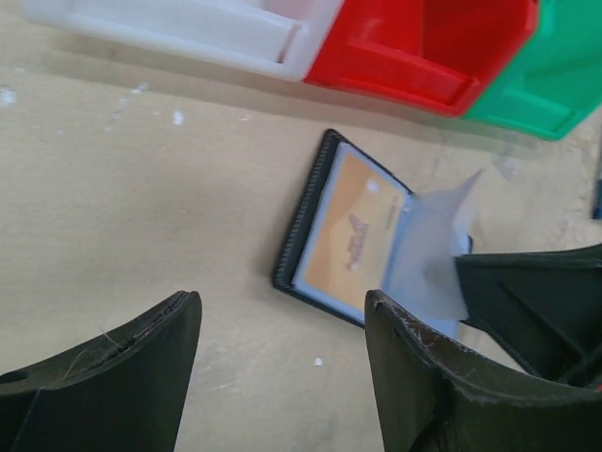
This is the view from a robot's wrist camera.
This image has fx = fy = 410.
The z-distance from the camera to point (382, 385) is 116 millimetres.
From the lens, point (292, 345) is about 246 millimetres away.
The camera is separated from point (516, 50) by 233 millimetres.
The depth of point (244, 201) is 227 millimetres.
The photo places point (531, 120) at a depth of 297 millimetres.
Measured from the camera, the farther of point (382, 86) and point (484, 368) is point (382, 86).
